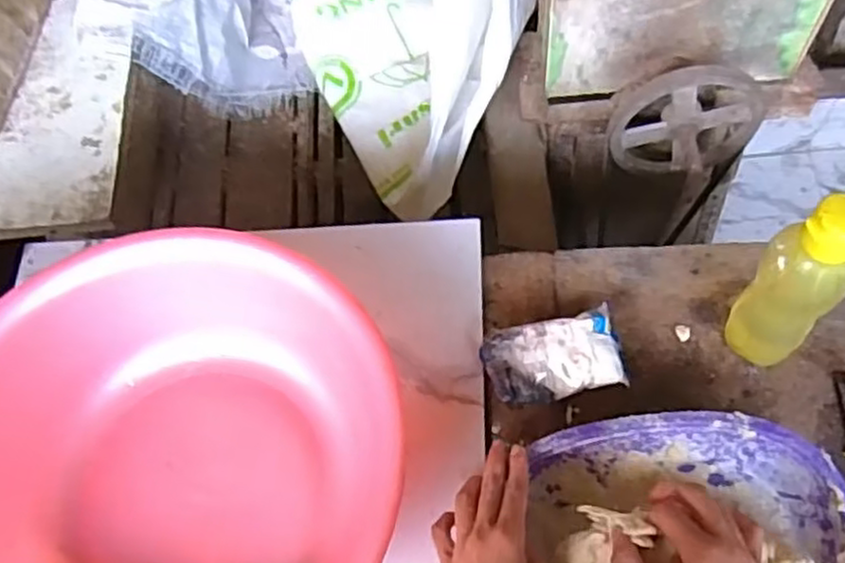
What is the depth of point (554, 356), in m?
0.68
